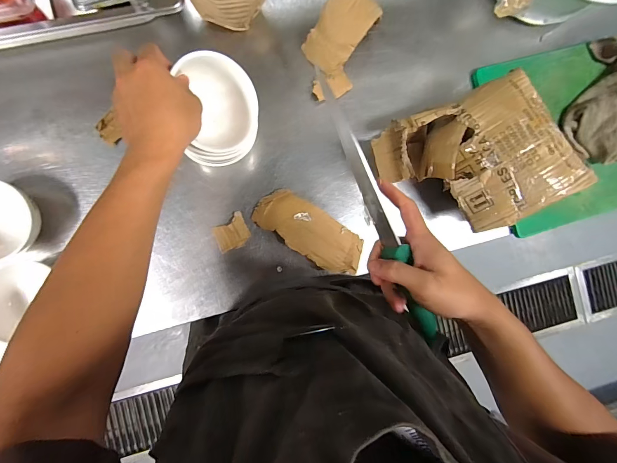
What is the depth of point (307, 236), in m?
0.499
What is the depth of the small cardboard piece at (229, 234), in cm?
51.1
